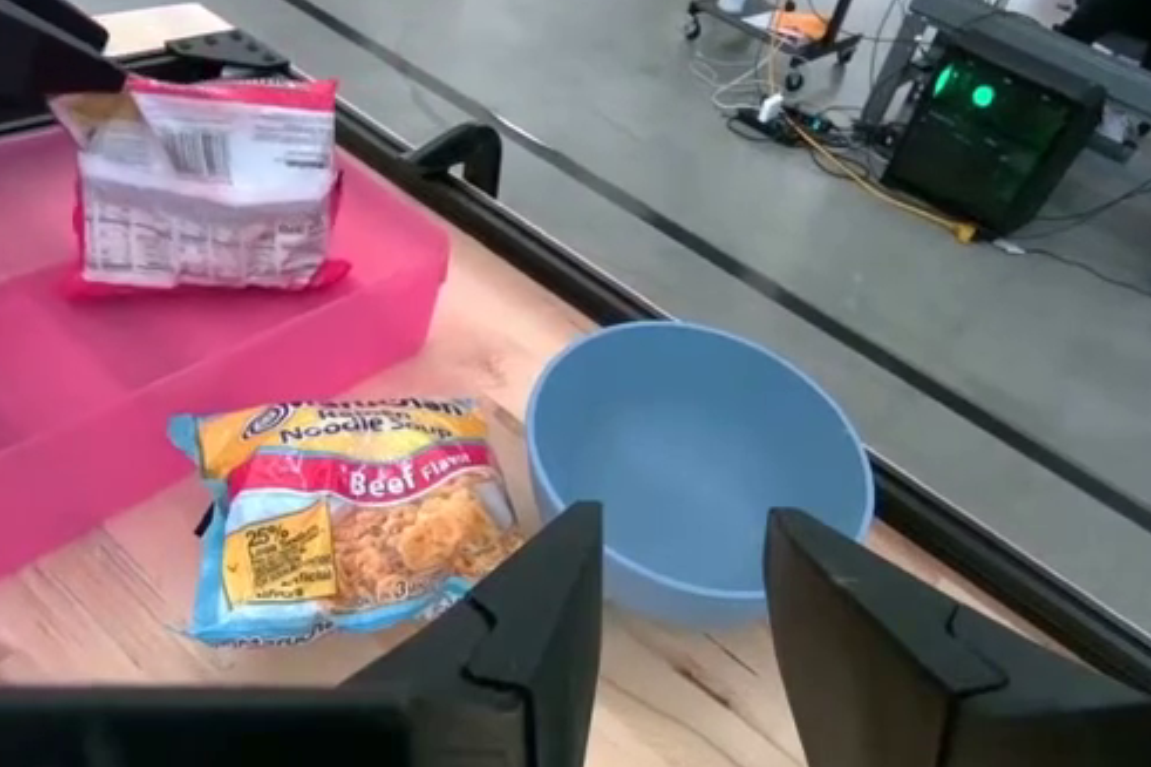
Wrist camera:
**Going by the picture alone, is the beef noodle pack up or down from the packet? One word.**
Down

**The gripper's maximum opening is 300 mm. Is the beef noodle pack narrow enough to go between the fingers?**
Yes

